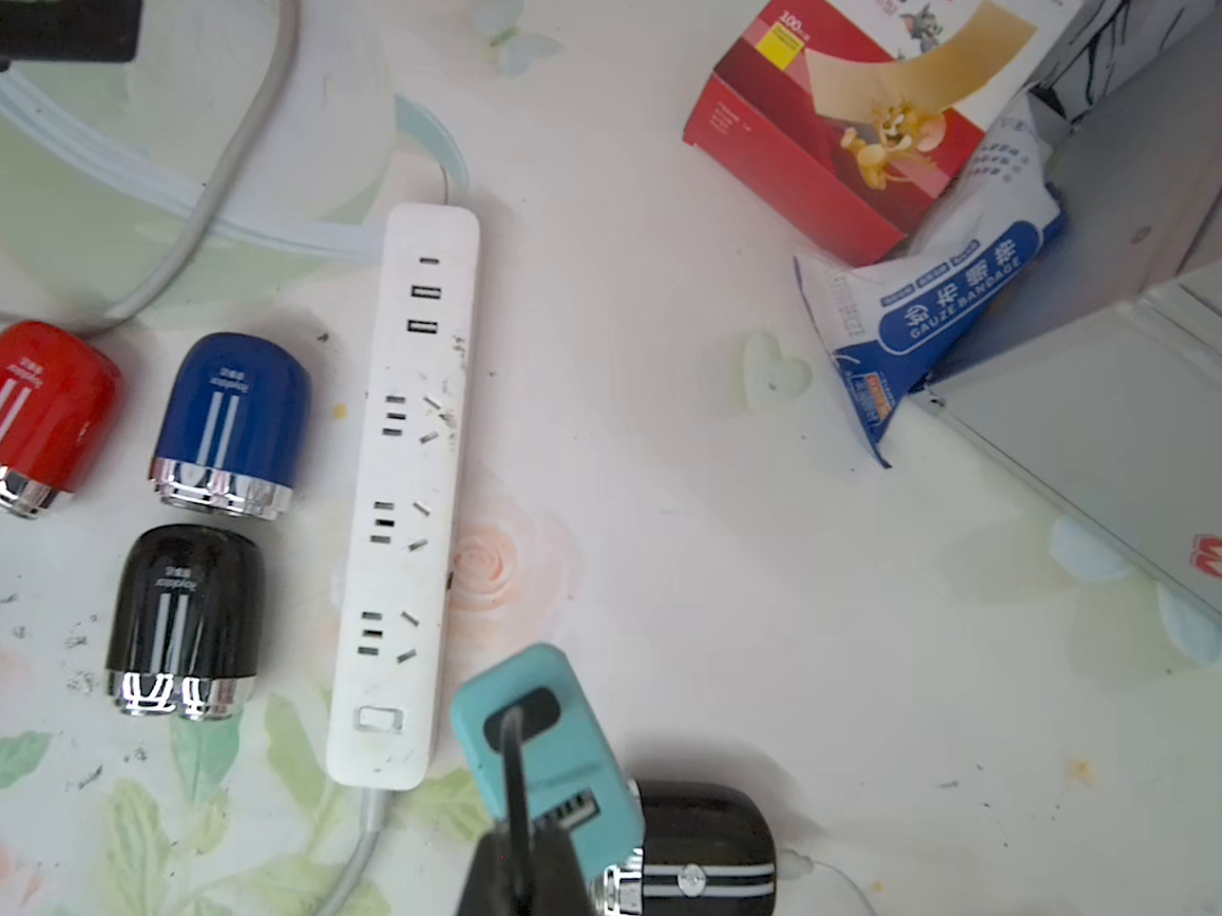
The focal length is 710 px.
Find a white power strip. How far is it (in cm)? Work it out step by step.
Pixel: (407, 494)
Edges: (355, 491), (456, 502)
Span in the image = √((456 − 355)² + (502 − 491)²) = 102 px
Physical span ≈ 4.1 cm
Distance from the camera = focal length × physical span ÷ span in the image = 710 × 4.1 ÷ 102 = 28.5 cm
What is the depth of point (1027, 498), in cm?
32.3
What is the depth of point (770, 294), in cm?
32.9
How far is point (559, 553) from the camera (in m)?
0.314
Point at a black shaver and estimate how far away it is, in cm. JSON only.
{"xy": [694, 861], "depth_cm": 27.0}
